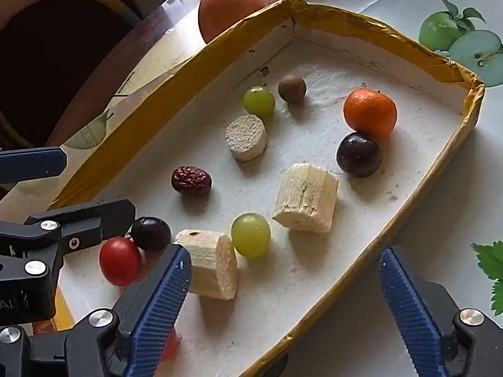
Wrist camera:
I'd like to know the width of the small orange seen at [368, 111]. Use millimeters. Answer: About 35 millimeters across.
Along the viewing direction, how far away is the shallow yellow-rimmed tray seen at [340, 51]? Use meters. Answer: About 0.271 meters.
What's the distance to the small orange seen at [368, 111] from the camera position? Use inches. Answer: Roughly 8.0 inches.
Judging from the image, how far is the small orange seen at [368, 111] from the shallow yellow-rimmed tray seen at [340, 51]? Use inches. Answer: Around 3.6 inches.
